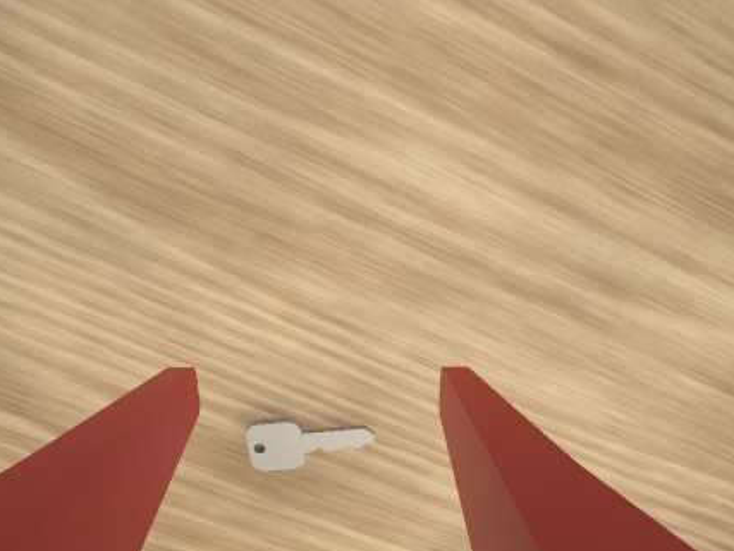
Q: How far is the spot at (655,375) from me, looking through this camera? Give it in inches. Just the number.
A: 6.4
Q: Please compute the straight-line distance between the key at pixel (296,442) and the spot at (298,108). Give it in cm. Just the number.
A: 10.6
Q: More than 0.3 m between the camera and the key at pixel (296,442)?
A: no
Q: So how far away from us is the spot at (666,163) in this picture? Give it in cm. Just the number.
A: 14.1
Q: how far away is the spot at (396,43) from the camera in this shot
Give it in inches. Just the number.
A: 5.0
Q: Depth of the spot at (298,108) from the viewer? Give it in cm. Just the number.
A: 13.2
